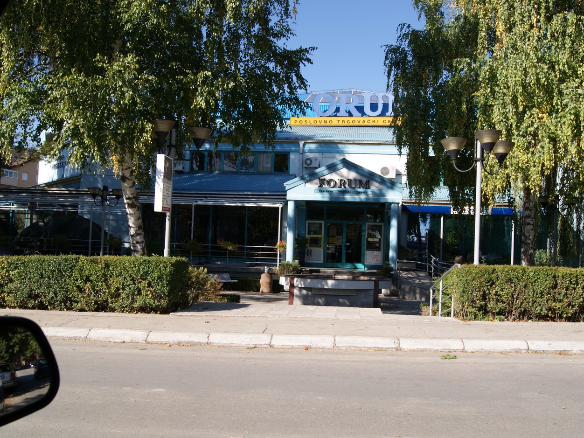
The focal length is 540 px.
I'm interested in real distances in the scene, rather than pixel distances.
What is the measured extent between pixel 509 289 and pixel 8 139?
1207cm

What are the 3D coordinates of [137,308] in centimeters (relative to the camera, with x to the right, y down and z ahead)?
(-335, 195, 1184)

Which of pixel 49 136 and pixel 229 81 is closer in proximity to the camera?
pixel 229 81

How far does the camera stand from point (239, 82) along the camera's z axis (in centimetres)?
1364

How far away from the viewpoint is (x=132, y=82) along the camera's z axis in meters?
12.4

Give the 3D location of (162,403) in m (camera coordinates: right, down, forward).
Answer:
(-1.43, 2.03, 5.99)

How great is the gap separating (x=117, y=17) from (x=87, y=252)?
14.9 meters

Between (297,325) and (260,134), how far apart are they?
6973 mm

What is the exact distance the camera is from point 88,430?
5057 mm

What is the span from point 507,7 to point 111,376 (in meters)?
13.9

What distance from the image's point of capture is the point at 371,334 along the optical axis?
32.7 ft

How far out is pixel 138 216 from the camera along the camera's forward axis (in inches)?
576

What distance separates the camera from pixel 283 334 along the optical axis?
32.5 ft

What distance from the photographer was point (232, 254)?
2683cm

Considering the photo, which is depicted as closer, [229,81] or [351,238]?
[229,81]

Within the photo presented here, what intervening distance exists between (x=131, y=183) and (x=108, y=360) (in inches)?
283

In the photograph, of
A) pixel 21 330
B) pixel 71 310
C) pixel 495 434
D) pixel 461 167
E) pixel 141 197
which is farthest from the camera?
pixel 141 197

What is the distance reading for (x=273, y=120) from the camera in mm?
15685

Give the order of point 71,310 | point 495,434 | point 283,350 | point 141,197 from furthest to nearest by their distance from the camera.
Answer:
1. point 141,197
2. point 71,310
3. point 283,350
4. point 495,434

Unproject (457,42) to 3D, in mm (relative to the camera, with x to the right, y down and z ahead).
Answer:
(5151, -5503, 16912)

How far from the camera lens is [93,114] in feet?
40.6

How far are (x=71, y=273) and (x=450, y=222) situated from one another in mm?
20865

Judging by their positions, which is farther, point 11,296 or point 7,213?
point 7,213
